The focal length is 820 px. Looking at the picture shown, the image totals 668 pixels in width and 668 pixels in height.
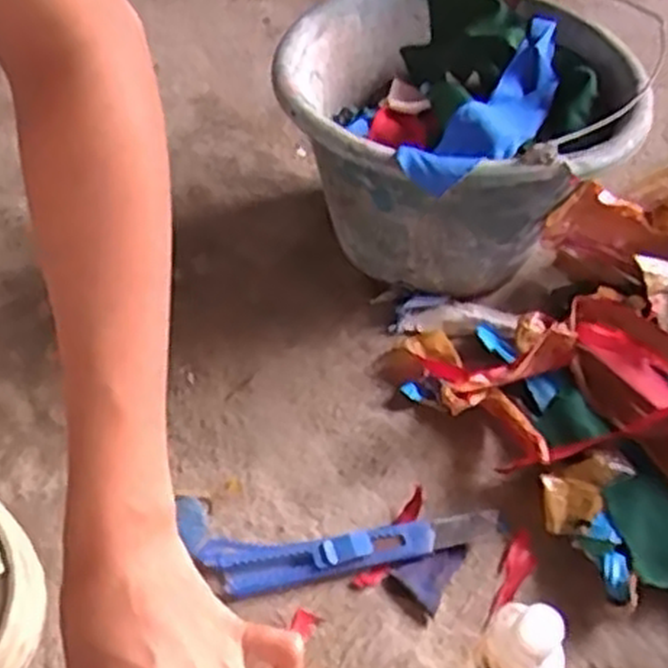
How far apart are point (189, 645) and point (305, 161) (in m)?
0.486

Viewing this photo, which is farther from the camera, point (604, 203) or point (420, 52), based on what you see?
point (420, 52)

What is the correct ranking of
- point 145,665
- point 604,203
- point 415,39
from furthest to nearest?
1. point 415,39
2. point 604,203
3. point 145,665

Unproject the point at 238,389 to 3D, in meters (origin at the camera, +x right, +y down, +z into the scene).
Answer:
(-0.066, 0.038, 0.567)

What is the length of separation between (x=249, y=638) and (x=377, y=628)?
0.117m

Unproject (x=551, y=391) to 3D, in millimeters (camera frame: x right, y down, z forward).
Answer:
(149, 39, 559)

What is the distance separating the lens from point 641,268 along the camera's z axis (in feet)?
1.897

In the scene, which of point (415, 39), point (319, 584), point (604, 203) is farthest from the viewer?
point (415, 39)

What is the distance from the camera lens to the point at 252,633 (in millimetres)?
371

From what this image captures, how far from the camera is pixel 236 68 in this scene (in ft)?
2.659

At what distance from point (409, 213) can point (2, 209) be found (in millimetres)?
335

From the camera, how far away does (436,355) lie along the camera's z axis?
0.584 metres

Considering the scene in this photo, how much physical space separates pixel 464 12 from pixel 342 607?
45.9cm

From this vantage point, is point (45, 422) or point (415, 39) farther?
point (415, 39)

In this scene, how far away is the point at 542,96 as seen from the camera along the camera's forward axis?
60.7 centimetres

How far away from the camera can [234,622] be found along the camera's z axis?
1.227ft

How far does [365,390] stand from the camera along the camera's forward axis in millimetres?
573

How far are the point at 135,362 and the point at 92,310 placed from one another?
0.092ft

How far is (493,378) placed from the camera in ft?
1.715

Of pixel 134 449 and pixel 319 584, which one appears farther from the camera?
pixel 319 584

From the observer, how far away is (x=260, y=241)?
2.222ft

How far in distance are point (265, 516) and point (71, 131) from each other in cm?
27.0

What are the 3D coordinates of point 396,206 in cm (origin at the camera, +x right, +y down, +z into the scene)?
(4.2, -8.6, 55.0)
